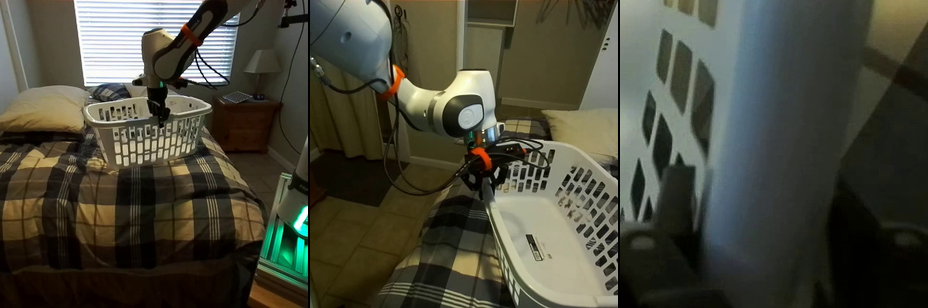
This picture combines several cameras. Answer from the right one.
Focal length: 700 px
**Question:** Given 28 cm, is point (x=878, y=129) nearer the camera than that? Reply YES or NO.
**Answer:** NO.

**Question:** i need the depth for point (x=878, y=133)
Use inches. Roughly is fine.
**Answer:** 15 in.

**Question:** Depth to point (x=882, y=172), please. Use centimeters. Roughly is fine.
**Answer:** 39 cm.

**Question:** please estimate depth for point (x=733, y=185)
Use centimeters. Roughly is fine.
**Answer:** 14 cm.

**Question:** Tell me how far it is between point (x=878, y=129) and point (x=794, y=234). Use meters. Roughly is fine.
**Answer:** 0.25 m.

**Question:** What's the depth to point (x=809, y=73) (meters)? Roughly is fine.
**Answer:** 0.13 m.

